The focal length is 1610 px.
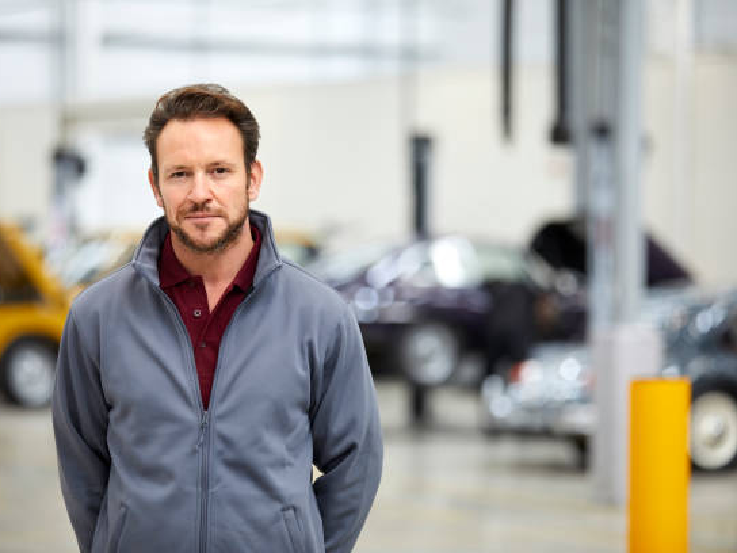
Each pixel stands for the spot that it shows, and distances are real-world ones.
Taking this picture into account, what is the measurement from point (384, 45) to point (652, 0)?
6.45 metres

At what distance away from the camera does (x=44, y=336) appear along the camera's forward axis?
1920 cm

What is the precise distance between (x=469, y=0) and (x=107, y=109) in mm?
7078

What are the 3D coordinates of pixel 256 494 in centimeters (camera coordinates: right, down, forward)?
(-24, 46, 343)

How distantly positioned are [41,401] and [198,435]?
16.8 m

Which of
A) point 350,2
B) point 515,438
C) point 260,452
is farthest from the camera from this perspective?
point 350,2

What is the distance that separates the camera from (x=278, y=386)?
3.46m

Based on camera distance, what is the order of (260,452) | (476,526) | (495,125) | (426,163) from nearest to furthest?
(260,452)
(476,526)
(426,163)
(495,125)

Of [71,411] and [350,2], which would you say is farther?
[350,2]

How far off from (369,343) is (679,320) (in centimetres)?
654

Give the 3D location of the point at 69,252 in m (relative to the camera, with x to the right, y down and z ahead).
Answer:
(-4.09, -0.32, 22.03)

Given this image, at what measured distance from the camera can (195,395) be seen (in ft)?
11.2

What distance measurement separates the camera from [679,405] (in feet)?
24.6

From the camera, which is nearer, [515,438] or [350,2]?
[515,438]

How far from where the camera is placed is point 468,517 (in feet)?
35.5

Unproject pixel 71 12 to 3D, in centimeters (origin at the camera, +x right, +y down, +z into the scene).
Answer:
(-611, -541, 3308)

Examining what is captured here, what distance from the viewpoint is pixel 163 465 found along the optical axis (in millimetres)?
3405

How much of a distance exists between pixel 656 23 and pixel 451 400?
782 cm

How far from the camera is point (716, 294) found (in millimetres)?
13696

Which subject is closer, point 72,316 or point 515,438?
point 72,316

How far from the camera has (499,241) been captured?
68.4 feet

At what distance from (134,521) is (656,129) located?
23.0 m

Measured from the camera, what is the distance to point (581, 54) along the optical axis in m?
14.1
